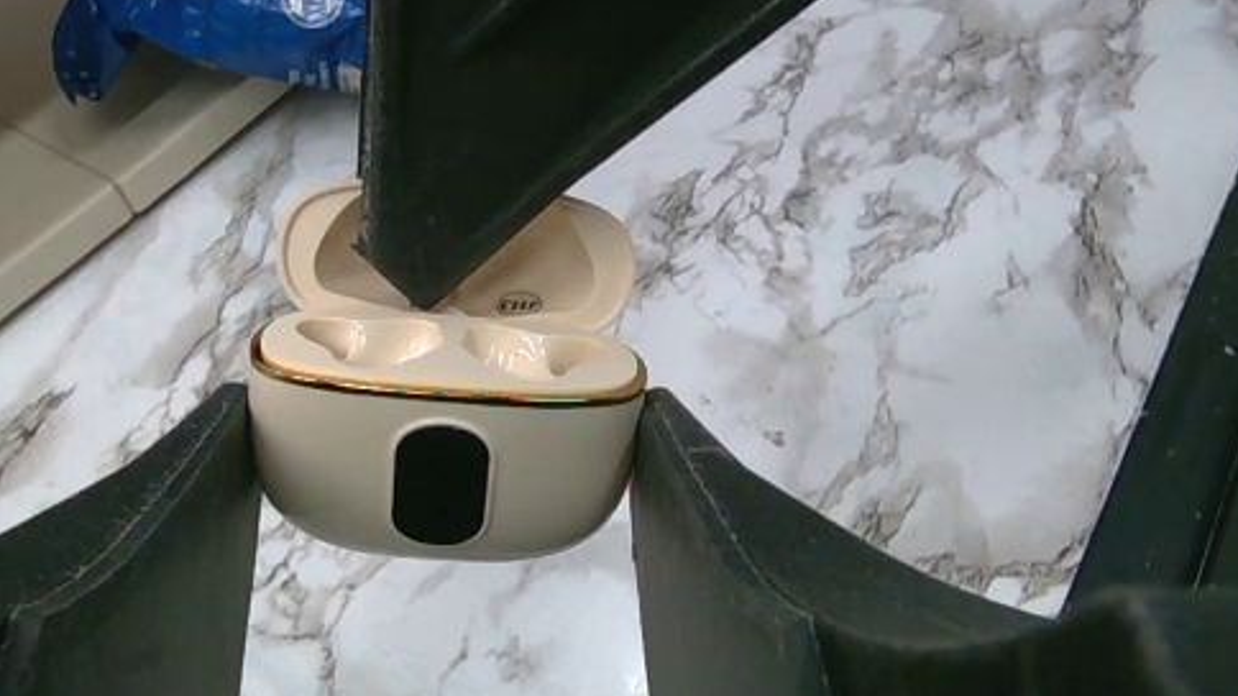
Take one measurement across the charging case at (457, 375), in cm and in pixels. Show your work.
True span ≈ 5.1 cm
Edges: (250, 359), (643, 390)
Span in pixels = √((643 − 250)² + (390 − 359)²) = 394 px
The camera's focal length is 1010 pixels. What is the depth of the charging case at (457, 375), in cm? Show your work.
Depth = focal length × true span ÷ span in pixels = 1010 × 5.1 ÷ 394 = 13.1 cm
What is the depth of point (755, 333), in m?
0.417
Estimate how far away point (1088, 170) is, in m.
0.455
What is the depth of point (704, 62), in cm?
12.8
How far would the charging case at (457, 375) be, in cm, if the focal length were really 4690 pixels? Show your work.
Depth = focal length × true span ÷ span in pixels = 4690 × 5.1 ÷ 394 = 60.7 cm
